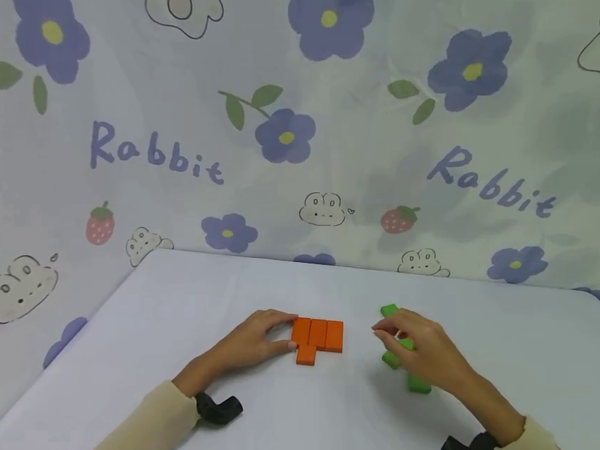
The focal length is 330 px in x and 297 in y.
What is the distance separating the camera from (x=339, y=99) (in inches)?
20.83

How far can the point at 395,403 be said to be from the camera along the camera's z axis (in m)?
0.458

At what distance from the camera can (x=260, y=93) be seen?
53.7 cm

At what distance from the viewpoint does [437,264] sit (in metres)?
0.700

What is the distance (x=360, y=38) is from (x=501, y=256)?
1.762 ft

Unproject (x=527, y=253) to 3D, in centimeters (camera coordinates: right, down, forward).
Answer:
(47.1, 6.5, 64.1)

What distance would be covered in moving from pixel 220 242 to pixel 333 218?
0.261 m

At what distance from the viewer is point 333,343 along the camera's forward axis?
21.45 inches

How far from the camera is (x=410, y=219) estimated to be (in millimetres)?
646

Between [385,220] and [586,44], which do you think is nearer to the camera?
[586,44]

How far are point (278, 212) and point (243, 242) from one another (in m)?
0.122

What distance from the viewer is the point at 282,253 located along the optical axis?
74.8cm

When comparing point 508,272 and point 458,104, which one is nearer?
point 458,104

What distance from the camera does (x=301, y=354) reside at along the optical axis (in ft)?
1.724

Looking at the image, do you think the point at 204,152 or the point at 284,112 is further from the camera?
the point at 204,152

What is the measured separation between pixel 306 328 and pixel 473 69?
0.524 metres

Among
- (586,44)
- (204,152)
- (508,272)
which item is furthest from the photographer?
(508,272)

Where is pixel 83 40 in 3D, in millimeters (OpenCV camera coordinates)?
(-293, -279, 479)

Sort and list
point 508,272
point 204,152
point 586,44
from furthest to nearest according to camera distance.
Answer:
point 508,272 > point 204,152 > point 586,44

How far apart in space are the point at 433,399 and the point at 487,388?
137mm

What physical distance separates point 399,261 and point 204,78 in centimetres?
53.6

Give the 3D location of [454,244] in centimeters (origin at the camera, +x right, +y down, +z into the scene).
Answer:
(32.7, 4.6, 66.7)

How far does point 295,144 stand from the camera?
1.911 feet
